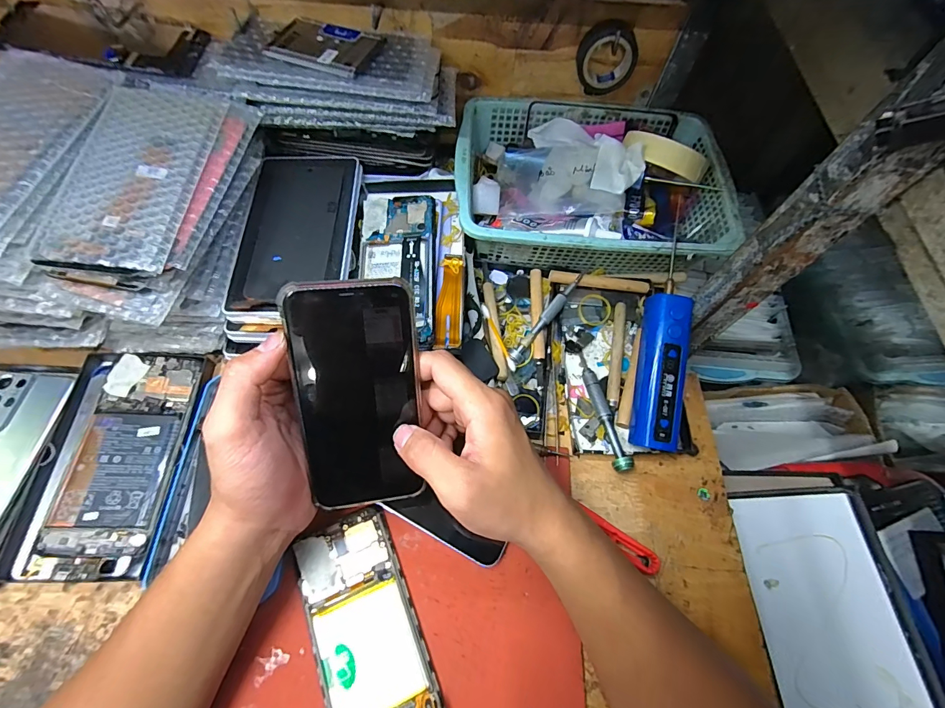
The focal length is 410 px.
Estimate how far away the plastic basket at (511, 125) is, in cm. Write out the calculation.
Edge pixels: (454, 178), (737, 196)
Physical size across the line of sight ≈ 29.6 cm
Apparent size = sqrt((737 - 454)^2 + (196 - 178)^2) = 284 px
Distance from the camera = focal length * physical size / apparent size = 410 * 29.6 / 284 = 42.7 cm
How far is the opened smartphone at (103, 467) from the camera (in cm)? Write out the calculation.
Edge pixels: (139, 354), (66, 581)
Physical size across the line of sight ≈ 18.8 cm
Apparent size = sqrt((139 - 66)^2 + (581 - 354)^2) = 238 px
Distance from the camera = focal length * physical size / apparent size = 410 * 18.8 / 238 = 32.4 cm
